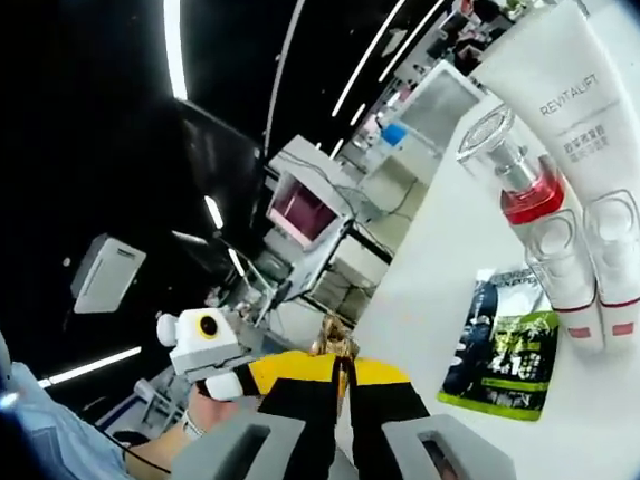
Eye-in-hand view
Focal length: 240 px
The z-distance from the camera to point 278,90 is 2.931 m.
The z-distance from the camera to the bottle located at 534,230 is 0.074 m.
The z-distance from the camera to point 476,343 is 0.179 m.
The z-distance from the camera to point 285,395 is 0.066 m.
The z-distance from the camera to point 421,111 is 0.938 m.
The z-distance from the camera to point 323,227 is 0.778 m.
